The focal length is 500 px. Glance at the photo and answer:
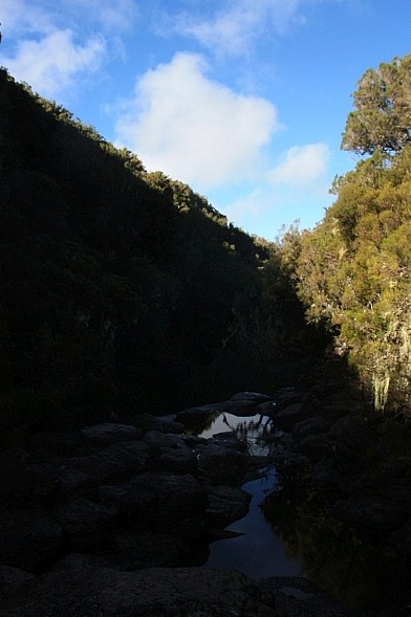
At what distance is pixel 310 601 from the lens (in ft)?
30.5

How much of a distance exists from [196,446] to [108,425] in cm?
368

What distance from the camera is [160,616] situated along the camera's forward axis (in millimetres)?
5648

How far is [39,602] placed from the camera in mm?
5972

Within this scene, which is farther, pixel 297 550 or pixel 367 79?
pixel 367 79

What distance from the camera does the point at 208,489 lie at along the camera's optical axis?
15.0 m

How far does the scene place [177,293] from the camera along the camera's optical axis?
4187 cm

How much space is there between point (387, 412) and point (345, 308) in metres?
7.10

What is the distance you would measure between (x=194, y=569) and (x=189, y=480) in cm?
623

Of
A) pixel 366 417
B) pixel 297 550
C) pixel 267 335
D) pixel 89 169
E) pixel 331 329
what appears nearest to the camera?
pixel 297 550

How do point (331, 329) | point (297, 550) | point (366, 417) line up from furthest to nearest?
point (331, 329), point (366, 417), point (297, 550)

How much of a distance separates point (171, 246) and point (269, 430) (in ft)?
85.6

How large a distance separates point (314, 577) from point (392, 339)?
26.8 ft

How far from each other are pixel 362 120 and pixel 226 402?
17.9 metres

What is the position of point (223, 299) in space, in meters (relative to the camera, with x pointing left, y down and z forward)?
(-1.76, -0.91, 48.24)

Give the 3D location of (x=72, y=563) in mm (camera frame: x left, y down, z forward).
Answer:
(2469, 4740, 9312)

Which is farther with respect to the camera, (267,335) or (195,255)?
(195,255)

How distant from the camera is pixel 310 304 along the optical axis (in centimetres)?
2409

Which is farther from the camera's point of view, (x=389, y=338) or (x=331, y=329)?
(x=331, y=329)

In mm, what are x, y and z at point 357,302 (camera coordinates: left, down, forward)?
(-5780, -240, 19205)

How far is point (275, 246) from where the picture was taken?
104 feet

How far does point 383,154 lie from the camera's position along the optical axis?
86.4 feet

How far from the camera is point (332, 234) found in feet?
76.2
